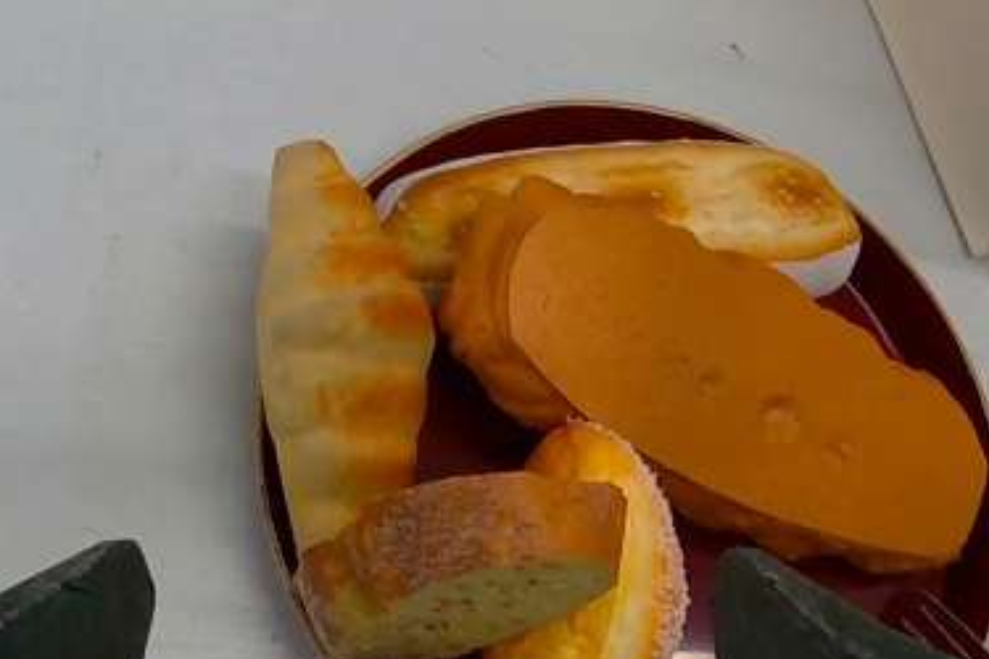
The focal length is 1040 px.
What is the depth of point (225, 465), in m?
0.383
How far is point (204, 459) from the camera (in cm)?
38.2
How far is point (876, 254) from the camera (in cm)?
45.2
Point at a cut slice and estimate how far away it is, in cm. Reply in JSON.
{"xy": [444, 568], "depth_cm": 27.9}
